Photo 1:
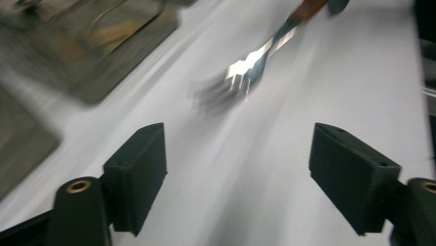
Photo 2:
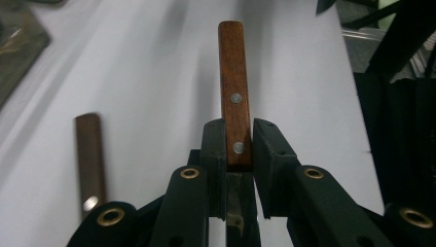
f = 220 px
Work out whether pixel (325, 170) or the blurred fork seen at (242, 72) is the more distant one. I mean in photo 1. the blurred fork seen at (242, 72)
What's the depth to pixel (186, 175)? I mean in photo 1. 15.9 cm
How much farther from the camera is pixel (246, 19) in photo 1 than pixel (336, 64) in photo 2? 8.0 cm
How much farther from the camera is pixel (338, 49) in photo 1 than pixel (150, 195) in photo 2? 11.2 cm
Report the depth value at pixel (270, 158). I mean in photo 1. 16.9 cm
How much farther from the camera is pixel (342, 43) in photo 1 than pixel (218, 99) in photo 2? 8.2 cm
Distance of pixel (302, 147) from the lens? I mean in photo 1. 17.5 cm
